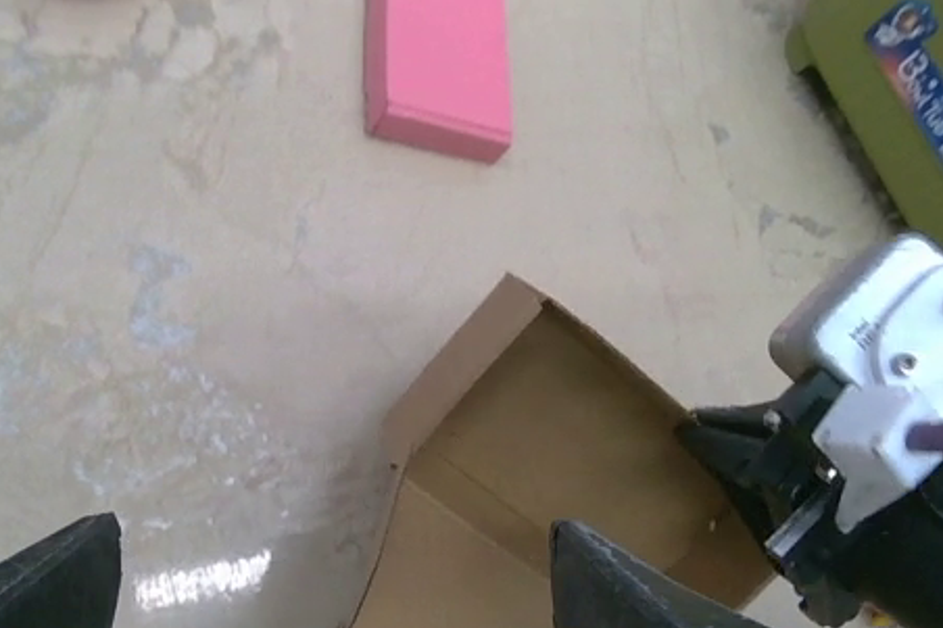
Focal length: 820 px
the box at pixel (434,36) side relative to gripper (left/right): right
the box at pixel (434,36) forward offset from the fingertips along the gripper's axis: 0.41 metres
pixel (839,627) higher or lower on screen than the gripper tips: lower
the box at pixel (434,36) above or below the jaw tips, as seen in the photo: above
